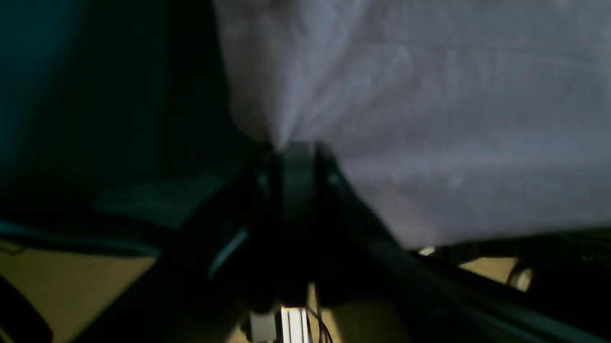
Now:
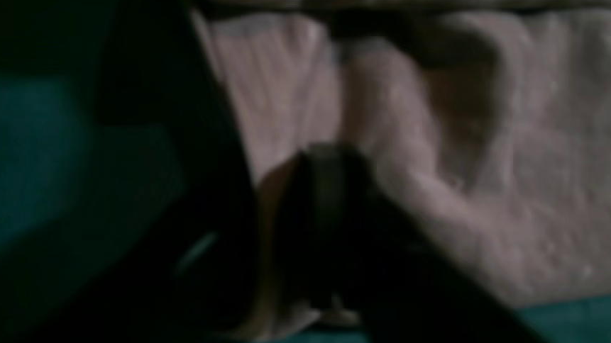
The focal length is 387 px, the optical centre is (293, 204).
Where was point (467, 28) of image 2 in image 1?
out of view
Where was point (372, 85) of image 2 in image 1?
out of view
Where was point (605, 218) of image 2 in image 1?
out of view
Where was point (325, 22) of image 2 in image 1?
out of view
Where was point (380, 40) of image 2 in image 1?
out of view
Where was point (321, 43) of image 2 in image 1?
out of view
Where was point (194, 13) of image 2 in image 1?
out of view
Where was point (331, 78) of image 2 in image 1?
out of view
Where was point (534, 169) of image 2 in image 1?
out of view
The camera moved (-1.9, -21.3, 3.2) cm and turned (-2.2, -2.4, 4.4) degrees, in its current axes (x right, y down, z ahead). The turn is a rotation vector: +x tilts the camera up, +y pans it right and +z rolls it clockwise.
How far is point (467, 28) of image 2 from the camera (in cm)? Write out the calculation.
In image 1: out of view, so can't triangulate
Estimated depth: about 11.1 cm
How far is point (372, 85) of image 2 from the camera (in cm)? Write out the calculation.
In image 1: out of view, so can't triangulate
Estimated depth: about 11.0 cm
